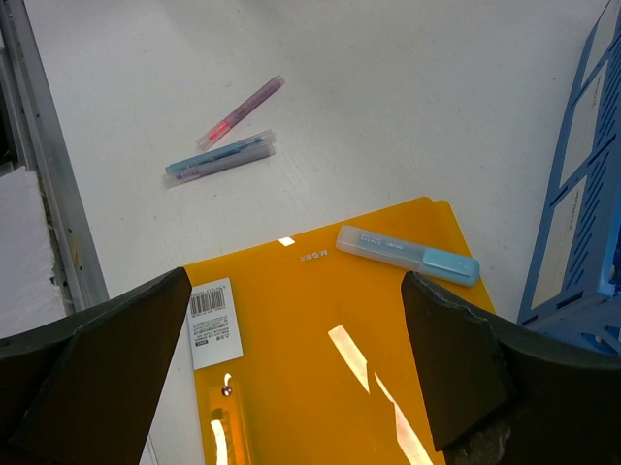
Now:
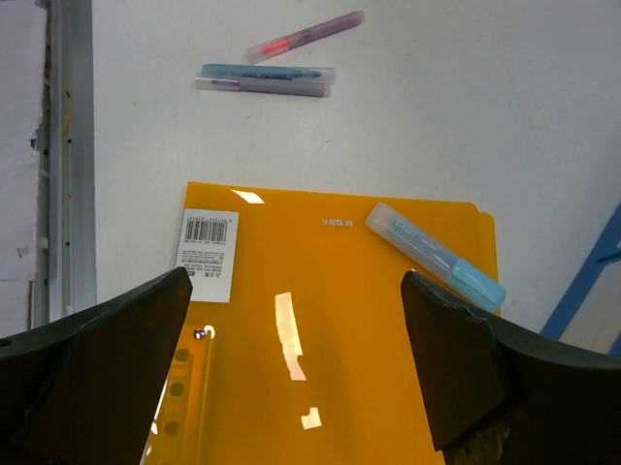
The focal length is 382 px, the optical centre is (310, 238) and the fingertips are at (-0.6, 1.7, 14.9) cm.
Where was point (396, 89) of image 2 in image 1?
[329, 125]
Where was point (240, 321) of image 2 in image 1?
[257, 369]
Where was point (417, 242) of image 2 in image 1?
[385, 247]
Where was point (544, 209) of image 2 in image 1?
[491, 178]
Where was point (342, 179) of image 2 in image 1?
[306, 218]
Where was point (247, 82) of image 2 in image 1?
[205, 168]
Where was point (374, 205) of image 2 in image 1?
[338, 230]
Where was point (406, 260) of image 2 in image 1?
[383, 266]
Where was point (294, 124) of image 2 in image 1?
[253, 187]
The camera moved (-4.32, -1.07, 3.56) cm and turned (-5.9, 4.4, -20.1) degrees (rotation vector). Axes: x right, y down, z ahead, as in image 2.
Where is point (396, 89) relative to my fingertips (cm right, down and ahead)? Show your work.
Same point in image 1: (329, 125)
Lens distortion: small
Corrected for the turn = (329, 125) rotated by (5.9, -4.4, 20.1) degrees = (346, 91)
Disparity in x = 346 - 396 = -50 px
Pixels from centre = 346 - 310 = 36 px
Depth = (focal length × move right - pixels from centre × move ahead) / disparity = (382 × (-4.32) - 36 × 3.56) / (-50) = (-1650.24 - 128.16) / (-50) = -1778.4 / (-50) = 35.6 cm
Right of the camera = (x - centre x) × depth / focal length = (396 - 310) × 35.6 / 382 = 8.0 cm
Down from the camera = (y - centre y) × depth / focal length = (89 - 238) × 35.6 / 382 = -13.9 cm
From the fingertips = (right, down, depth) - fingertips = (8.0, -13.9, 35.6) - (-0.6, 1.7, 14.9) = (8.6, -15.6, 20.7) cm
Between the fingers? no
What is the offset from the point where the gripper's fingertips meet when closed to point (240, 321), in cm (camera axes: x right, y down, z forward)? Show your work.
Same point in image 1: (257, 369)
Lens distortion: small
Corrected for the turn = (257, 369) rotated by (5.9, -4.4, 20.1) degrees = (194, 298)
Disparity in x = 194 - 240 = -46 px
Pixels from centre = 194 - 310 = -116 px
Depth = (focal length × move right - pixels from centre × move ahead) / disparity = (382 × (-4.32) - (-116) × 3.56) / (-46) = (-1650.24 - (-412.96)) / (-46) = -1237.28 / (-46) = 26.9 cm
Right of the camera = (x - centre x) × depth / focal length = (240 - 310) × 26.9 / 382 = -4.9 cm
Down from the camera = (y - centre y) × depth / focal length = (321 - 238) × 26.9 / 382 = 5.8 cm
From the fingertips = (right, down, depth) - fingertips = (-4.9, 5.8, 26.9) - (-0.6, 1.7, 14.9) = (-4.3, 4.1, 12.0) cm
Between the fingers? no
